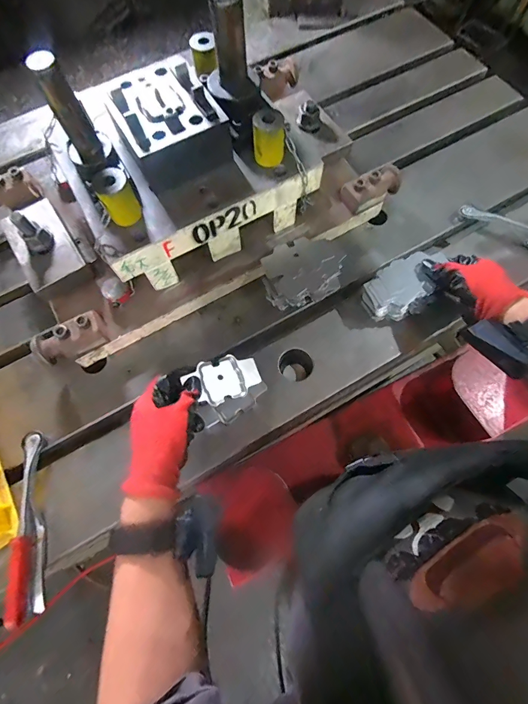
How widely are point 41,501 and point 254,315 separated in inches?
15.46

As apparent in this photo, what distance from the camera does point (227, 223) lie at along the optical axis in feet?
1.592

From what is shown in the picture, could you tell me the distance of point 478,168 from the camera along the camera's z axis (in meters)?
0.674

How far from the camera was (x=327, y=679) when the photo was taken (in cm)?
16.8

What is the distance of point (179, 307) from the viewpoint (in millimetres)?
529

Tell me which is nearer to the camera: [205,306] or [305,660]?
[305,660]

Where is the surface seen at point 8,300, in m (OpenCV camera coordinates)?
(-0.448, -0.091, 0.599)

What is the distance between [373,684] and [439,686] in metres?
0.030

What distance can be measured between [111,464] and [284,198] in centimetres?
45.3

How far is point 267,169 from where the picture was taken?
1.589ft

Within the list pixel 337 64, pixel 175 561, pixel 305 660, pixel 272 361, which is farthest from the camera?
pixel 337 64

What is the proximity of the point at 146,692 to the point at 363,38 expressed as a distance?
1.123 m

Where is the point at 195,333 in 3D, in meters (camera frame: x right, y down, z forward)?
(-0.110, -0.030, 0.547)

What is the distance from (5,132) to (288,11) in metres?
0.762

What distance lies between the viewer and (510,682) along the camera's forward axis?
0.131 meters

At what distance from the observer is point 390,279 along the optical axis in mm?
504

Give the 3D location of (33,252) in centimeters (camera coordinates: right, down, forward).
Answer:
(-35.2, -15.2, 52.2)

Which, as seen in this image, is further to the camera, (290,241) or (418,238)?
(418,238)

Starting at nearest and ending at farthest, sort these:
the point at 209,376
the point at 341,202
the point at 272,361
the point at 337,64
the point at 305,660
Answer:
the point at 305,660 → the point at 209,376 → the point at 272,361 → the point at 341,202 → the point at 337,64

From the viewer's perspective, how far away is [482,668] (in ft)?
0.457

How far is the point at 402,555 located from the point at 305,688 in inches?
3.38

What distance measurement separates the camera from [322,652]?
0.596ft

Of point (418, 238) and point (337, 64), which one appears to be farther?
point (337, 64)
